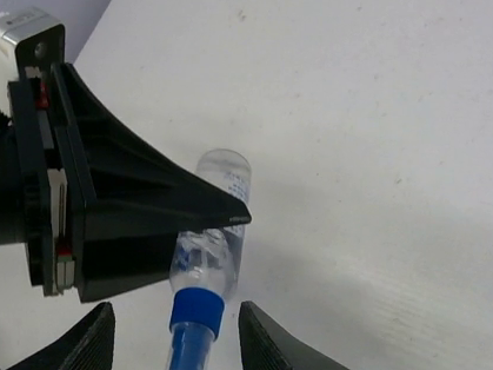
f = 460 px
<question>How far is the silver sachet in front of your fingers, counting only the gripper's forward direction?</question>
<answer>not in this picture</answer>
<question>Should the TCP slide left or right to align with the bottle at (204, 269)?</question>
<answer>right</answer>
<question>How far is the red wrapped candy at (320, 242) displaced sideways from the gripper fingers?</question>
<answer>can't see any red wrapped candy</answer>
